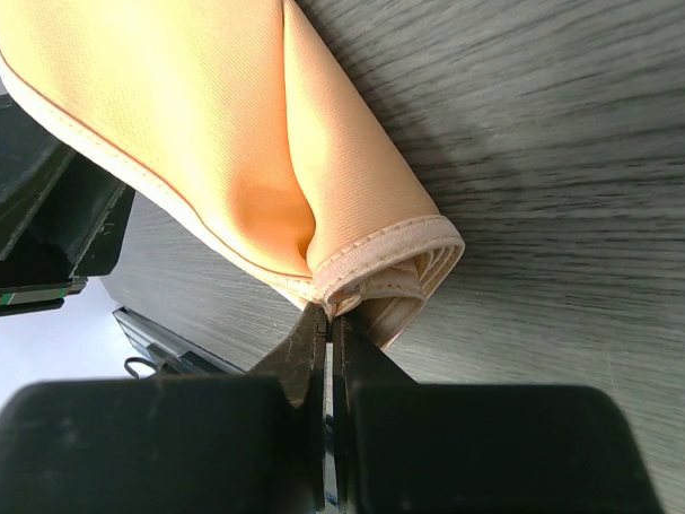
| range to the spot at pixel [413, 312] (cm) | 11.9 |
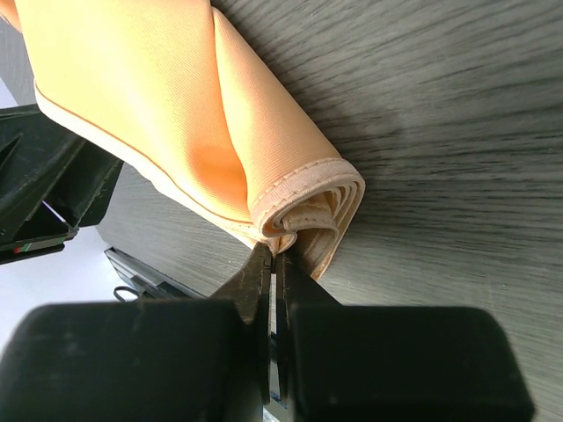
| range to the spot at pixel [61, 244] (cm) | 20.5 |
